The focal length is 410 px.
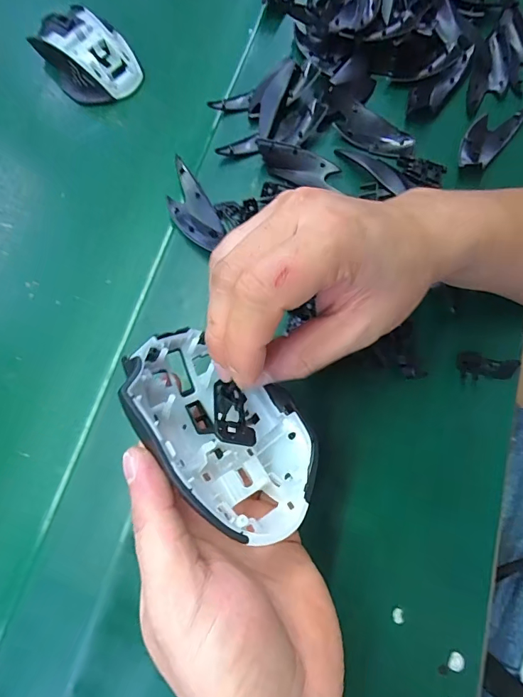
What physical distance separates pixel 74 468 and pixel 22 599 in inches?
3.31

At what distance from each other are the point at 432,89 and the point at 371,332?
0.31m

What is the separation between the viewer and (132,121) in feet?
1.26

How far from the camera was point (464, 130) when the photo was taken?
370 mm

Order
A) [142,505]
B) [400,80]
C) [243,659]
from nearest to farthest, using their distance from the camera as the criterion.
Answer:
[243,659]
[142,505]
[400,80]

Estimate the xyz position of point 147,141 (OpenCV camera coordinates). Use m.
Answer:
(-0.103, -0.189, 0.380)

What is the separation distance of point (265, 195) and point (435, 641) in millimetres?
346

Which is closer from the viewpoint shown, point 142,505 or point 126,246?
point 142,505

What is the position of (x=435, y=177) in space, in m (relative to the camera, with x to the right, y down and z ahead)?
(0.155, -0.151, 0.357)

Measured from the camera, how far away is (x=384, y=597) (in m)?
0.28

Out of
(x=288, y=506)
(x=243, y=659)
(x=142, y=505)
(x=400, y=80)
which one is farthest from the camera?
(x=400, y=80)

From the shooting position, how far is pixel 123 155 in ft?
1.24

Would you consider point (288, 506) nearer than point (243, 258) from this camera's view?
No

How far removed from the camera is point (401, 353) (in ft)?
1.02

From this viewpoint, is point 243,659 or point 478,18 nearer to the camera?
point 243,659

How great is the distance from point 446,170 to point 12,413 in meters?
0.41

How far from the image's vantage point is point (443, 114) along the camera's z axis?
372 millimetres

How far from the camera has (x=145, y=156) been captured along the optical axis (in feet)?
1.24

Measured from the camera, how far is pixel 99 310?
1.114 ft

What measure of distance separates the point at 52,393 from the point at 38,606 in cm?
14.1

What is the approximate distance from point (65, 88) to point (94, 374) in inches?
11.00

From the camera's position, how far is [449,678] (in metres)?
0.26

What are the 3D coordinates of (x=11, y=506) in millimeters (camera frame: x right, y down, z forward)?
(-173, 109, 298)
